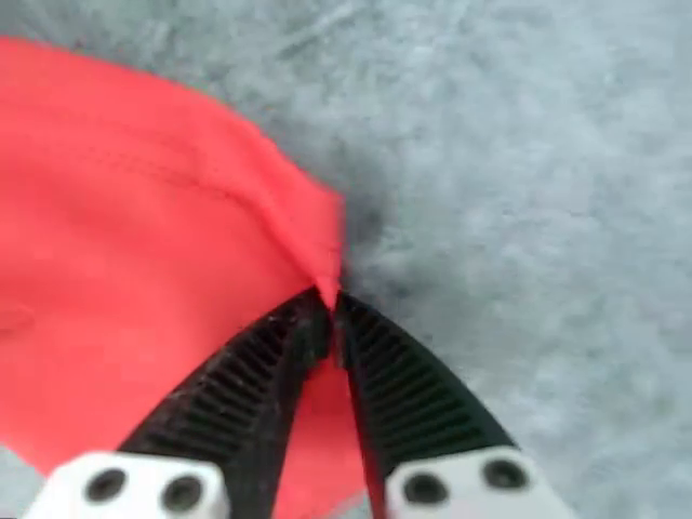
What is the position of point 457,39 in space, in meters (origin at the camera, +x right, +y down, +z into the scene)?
(0.023, -0.041, 0.095)

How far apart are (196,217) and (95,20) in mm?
48

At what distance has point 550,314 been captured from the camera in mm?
128

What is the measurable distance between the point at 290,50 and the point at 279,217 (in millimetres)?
40

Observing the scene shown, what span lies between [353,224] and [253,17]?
0.05m

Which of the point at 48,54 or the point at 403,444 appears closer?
the point at 403,444

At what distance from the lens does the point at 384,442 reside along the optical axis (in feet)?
0.28

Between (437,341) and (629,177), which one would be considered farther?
(437,341)

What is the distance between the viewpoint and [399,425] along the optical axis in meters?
0.09

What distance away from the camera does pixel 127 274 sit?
0.426 feet

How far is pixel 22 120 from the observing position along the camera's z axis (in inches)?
4.46

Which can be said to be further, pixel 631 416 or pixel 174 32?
pixel 631 416

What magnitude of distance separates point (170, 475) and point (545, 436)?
122mm

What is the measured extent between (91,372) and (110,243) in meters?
0.04

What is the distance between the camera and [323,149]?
0.11m

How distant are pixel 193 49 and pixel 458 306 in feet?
0.29

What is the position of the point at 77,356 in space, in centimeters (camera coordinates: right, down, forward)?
(-7.4, 2.9, 13.9)

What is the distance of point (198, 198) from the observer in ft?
0.40

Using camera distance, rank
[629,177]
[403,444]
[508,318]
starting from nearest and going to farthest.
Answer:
[403,444] < [629,177] < [508,318]

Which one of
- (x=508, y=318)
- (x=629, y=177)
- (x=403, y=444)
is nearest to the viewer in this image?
(x=403, y=444)

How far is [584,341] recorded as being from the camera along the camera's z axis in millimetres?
131

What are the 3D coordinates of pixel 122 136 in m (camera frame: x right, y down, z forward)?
(-0.051, -0.027, 0.116)

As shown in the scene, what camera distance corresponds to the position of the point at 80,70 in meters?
0.11
